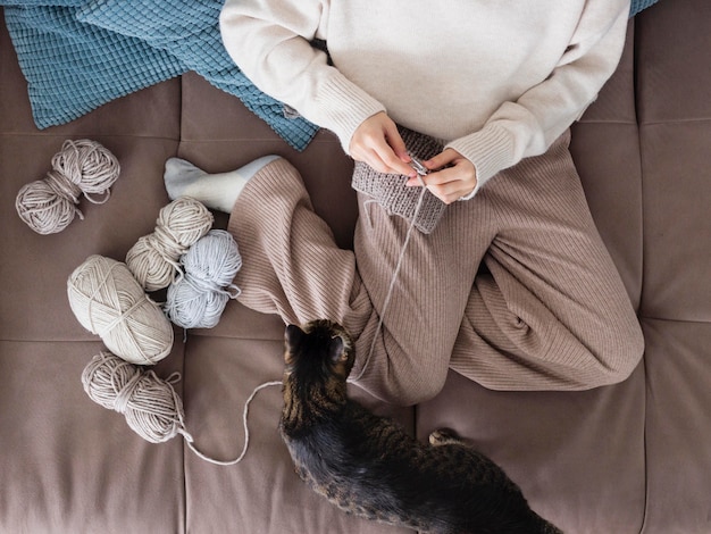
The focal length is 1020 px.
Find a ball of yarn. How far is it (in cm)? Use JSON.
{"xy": [119, 310], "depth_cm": 156.5}
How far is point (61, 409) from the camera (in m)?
1.623
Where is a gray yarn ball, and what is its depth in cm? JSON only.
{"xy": [205, 282], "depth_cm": 159.0}
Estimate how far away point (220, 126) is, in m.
1.741
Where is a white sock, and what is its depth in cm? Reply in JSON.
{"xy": [210, 183], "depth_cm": 167.2}
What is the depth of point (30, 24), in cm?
164.9
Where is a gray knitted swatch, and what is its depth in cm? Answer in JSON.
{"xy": [398, 186], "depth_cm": 158.2}
